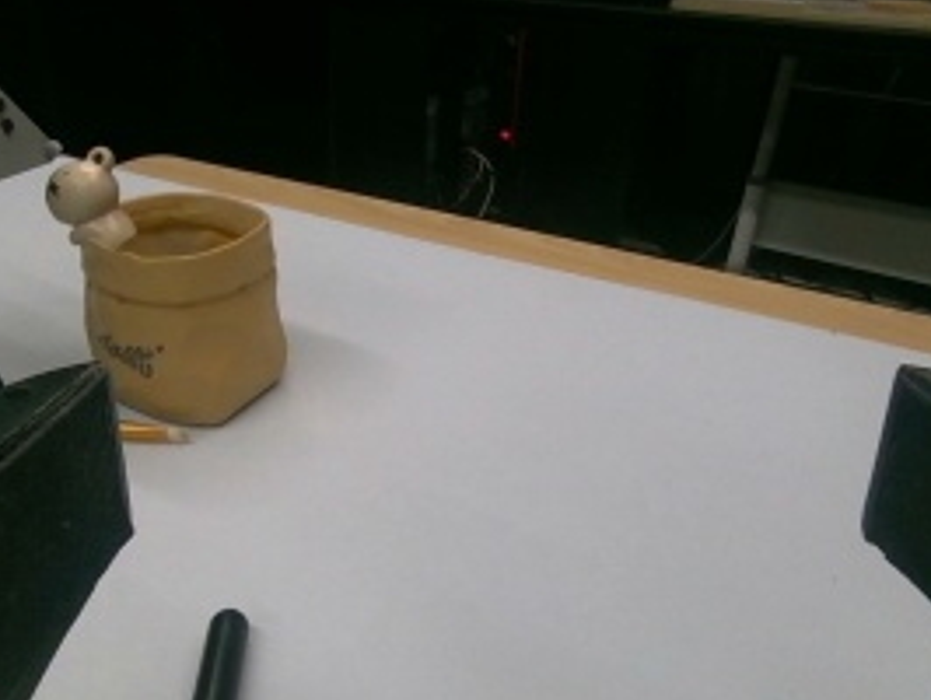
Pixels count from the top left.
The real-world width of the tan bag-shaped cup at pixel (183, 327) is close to 7.8 centimeters.
